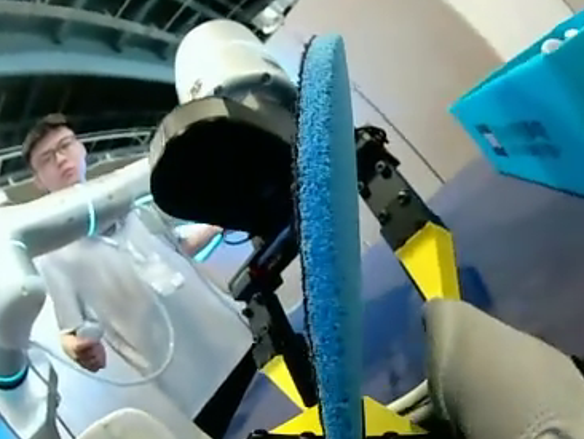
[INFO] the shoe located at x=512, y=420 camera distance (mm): 55
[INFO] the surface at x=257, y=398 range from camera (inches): 21.3
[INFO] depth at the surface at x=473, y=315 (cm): 7.6
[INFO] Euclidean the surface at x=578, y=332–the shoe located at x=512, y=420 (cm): 14.6
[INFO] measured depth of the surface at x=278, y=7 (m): 5.387
